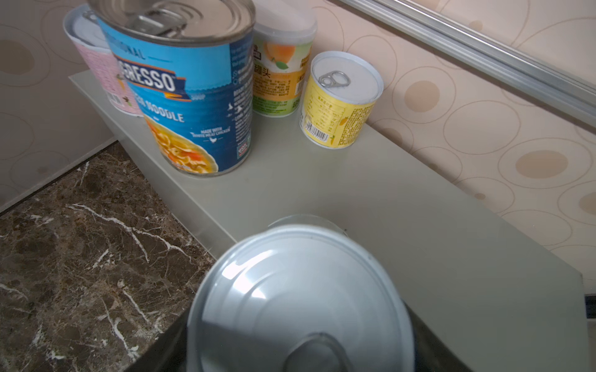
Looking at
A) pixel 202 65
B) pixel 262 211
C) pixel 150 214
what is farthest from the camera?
pixel 150 214

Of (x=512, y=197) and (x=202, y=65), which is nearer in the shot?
(x=202, y=65)

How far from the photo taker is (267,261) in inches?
2.94

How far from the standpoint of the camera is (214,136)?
151mm

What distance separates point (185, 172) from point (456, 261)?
0.260 metres

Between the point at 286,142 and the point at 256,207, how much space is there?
79 millimetres

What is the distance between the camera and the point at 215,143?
157mm

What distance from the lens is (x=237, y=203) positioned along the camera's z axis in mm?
182

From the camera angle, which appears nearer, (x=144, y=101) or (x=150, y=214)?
(x=144, y=101)

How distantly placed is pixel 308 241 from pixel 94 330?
1.784 ft

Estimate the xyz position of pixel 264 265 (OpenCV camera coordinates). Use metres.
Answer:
(-0.012, 0.028, 0.075)

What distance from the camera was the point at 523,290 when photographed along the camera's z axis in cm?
19.4

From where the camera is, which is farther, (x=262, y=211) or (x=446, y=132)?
(x=446, y=132)

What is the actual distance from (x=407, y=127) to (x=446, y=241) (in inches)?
11.84

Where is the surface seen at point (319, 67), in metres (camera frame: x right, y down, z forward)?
(0.021, -0.108, 0.206)

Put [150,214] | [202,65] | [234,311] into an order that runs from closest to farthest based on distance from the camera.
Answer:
[234,311]
[202,65]
[150,214]

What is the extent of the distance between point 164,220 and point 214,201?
41.2cm

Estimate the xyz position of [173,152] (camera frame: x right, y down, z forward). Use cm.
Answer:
(-9.6, -2.3, 16.1)

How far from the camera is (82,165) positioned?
0.530 metres

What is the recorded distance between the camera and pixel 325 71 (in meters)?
0.205

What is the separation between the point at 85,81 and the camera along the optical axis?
217 mm

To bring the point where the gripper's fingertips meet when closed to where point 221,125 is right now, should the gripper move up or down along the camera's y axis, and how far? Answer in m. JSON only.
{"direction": "up", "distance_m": 0.089}

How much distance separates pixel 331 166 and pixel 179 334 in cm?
18.4

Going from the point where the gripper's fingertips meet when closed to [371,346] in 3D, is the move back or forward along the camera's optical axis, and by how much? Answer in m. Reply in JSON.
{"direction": "back", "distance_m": 0.027}

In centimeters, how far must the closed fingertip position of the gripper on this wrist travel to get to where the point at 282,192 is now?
11.1

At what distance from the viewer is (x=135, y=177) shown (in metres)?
0.540

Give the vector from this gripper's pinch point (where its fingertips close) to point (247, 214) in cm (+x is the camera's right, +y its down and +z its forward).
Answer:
(-4.3, -2.5, 8.5)
